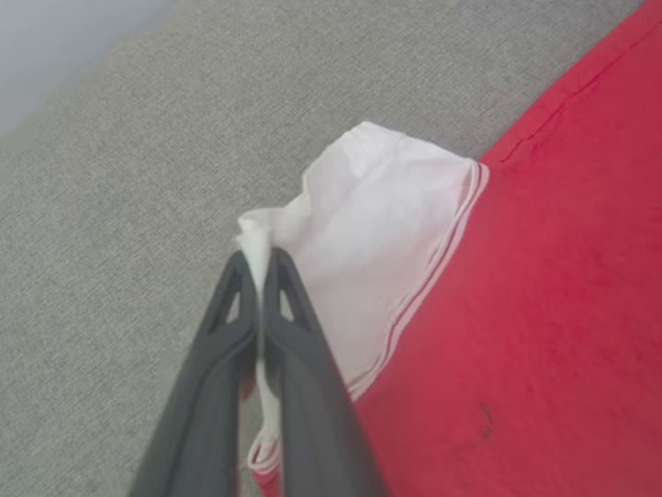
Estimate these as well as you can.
Prompt: I want the one farther from the camera, the surface at (465, 25) or the surface at (548, 395).
Response: the surface at (465, 25)

Prompt: What's the distance to the surface at (218, 113) from the camera position? Answer in millimeters.
Response: 271 mm

Prompt: farther from camera: the surface at (135, 52) or the surface at (28, 467)?
Response: the surface at (135, 52)

Prompt: depth from camera for the surface at (454, 355)
Answer in millimeters.
Response: 220 mm

